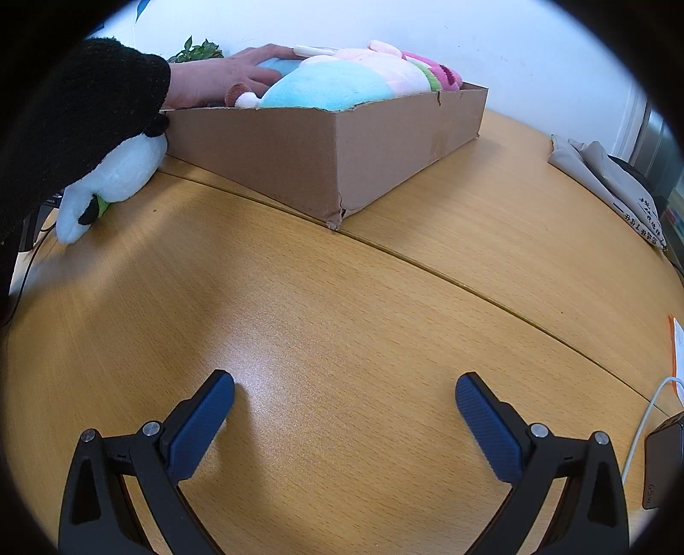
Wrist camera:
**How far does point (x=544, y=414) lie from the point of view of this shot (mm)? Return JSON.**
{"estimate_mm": 103}

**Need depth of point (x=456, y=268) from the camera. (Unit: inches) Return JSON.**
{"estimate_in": 6.5}

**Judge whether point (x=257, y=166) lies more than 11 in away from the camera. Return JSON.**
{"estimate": false}

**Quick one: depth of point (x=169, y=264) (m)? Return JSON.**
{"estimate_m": 0.173}

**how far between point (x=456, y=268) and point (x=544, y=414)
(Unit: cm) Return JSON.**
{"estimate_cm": 11.0}

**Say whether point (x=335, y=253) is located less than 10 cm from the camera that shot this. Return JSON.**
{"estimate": false}

